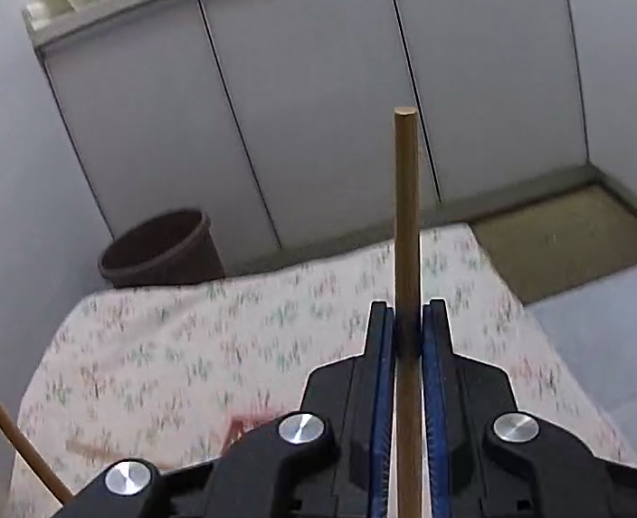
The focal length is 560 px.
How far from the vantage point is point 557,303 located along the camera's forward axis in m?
1.02

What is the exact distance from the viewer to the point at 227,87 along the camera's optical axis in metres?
1.15

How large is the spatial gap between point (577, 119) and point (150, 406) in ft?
3.73

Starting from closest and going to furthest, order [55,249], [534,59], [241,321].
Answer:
1. [241,321]
2. [55,249]
3. [534,59]

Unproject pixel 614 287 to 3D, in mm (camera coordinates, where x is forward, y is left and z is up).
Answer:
(991, -578, -70)

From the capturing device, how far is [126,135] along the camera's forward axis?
1.20 meters

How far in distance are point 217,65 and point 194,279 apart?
0.45 metres

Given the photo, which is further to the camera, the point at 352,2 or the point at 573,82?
the point at 573,82

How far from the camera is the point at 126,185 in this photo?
125.4 cm

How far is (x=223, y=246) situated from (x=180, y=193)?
0.17 meters

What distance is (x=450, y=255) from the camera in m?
0.71

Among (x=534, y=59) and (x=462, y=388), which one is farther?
(x=534, y=59)

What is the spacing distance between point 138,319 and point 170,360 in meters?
0.10

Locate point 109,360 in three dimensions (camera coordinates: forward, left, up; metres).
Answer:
(0.708, 0.282, -0.141)

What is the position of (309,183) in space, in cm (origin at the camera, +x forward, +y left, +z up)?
(127.3, 2.1, 17.2)

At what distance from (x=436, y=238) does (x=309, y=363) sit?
0.26m

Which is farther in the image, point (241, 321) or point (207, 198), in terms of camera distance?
point (207, 198)

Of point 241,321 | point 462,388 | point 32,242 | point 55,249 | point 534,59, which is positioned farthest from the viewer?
point 534,59

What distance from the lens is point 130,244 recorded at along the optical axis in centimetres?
118.5

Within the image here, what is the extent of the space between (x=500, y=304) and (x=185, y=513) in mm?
569

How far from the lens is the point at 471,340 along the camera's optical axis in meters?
0.57

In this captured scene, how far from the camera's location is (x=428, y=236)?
0.76 meters

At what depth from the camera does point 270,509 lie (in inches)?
2.75
